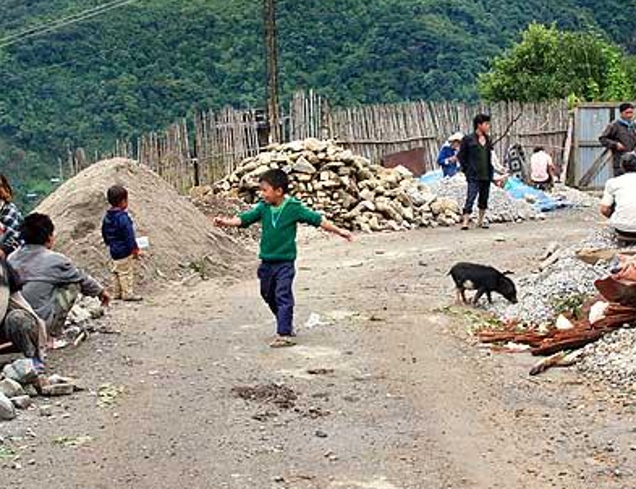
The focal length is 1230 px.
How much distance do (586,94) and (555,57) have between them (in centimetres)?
172

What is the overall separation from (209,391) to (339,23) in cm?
4124

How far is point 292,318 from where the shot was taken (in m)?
10.4

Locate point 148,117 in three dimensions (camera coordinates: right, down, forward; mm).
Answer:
(-5651, -4225, 40711)

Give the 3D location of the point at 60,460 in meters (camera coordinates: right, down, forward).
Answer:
(-1.43, 1.20, 6.88)

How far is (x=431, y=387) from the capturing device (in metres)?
8.58

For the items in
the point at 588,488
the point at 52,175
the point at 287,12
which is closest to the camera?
the point at 588,488

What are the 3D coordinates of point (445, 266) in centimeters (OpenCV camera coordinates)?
(159, 27, 1532)

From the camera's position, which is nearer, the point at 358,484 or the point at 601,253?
the point at 358,484

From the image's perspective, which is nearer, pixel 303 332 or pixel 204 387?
pixel 204 387

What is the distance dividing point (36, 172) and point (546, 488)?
3249 centimetres

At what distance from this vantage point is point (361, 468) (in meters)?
6.54

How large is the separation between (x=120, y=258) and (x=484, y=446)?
22.1 feet

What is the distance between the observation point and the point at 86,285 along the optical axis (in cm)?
988

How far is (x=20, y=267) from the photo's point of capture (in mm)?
9882

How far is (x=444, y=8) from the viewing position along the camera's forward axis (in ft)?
177

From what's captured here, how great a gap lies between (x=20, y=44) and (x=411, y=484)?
4141cm

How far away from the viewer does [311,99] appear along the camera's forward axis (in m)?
26.1

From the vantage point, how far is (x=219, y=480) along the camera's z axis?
21.0 feet

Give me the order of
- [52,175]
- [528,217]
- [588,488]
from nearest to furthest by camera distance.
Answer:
1. [588,488]
2. [528,217]
3. [52,175]

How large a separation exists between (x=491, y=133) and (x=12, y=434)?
68.0 feet

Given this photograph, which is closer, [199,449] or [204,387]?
[199,449]

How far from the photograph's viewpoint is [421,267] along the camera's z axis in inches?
602
